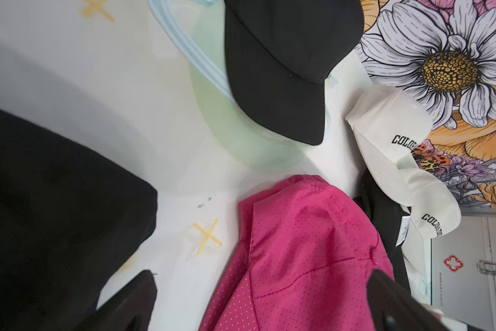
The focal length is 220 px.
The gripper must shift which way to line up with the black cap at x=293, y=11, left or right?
Right
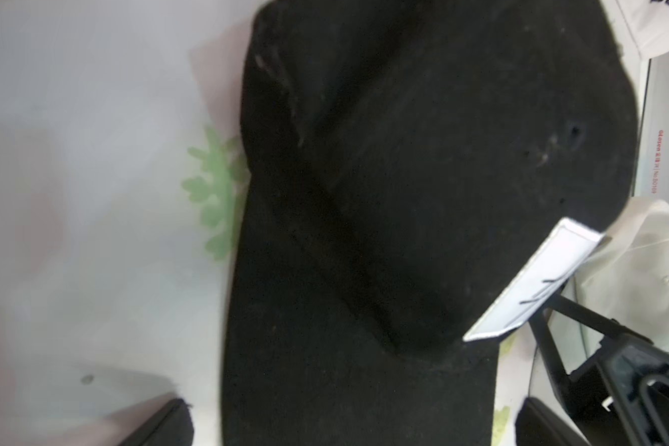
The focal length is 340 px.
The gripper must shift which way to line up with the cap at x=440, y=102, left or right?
Right
